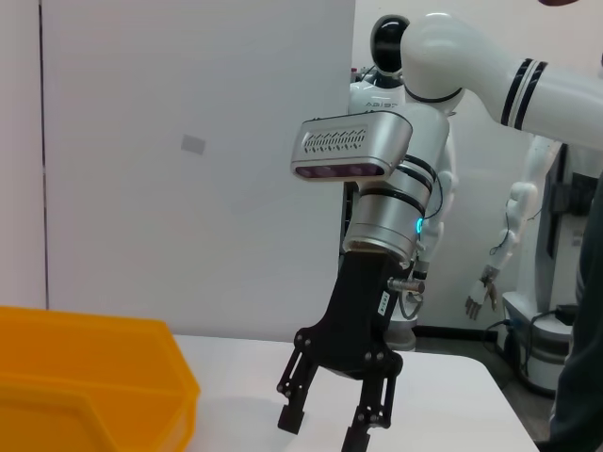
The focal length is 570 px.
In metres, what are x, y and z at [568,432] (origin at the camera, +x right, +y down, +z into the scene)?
(0.649, 0.487, 1.377)

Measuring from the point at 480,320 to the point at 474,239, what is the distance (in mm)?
416

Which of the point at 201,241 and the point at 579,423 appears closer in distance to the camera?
the point at 201,241

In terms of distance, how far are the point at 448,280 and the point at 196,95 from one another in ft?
7.314

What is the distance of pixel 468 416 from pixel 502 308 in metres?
2.341

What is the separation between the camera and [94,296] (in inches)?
31.12

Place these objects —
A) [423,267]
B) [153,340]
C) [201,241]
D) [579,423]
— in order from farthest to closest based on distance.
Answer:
[423,267] → [579,423] → [201,241] → [153,340]

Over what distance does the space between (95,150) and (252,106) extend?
0.693ft

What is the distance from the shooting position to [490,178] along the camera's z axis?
2.626m

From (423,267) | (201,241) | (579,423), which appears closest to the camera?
(201,241)

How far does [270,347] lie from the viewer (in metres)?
0.759

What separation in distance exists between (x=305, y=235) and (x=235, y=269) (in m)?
0.107

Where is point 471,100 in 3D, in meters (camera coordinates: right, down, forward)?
(0.776, -0.566, 2.547)

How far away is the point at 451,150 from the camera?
2264mm

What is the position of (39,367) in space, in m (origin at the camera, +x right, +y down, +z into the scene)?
(-0.226, 0.123, 0.511)

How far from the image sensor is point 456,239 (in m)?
2.697

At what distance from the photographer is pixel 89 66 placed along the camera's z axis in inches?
28.41

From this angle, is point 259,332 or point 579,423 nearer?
point 259,332

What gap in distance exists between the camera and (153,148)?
74.6 cm

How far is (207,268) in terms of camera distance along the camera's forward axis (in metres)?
0.783

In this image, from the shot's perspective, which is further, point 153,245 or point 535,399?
point 535,399

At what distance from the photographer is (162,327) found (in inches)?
19.51

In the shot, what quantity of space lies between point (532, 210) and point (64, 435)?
7.518 ft
